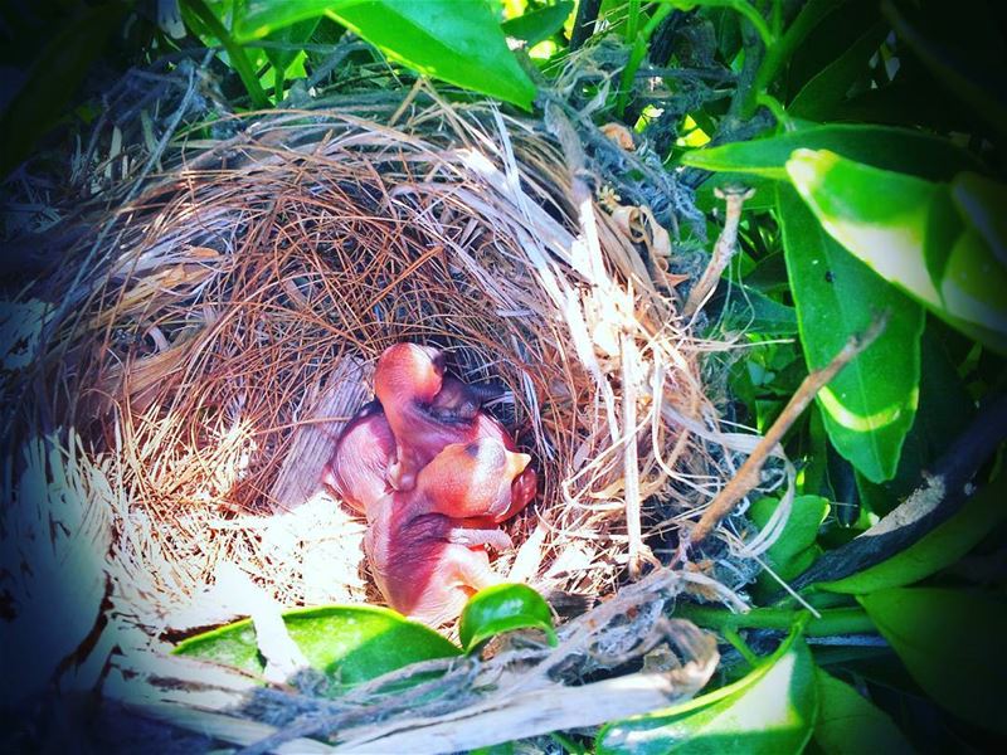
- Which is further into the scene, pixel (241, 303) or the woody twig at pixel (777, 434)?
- That's pixel (241, 303).
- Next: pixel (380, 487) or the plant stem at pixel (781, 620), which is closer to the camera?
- The plant stem at pixel (781, 620) is nearer.
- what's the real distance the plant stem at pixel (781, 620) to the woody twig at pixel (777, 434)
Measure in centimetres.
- My estimate is 4cm.
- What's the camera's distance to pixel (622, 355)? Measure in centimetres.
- 19cm or so.
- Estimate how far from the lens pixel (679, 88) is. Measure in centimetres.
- About 19cm.
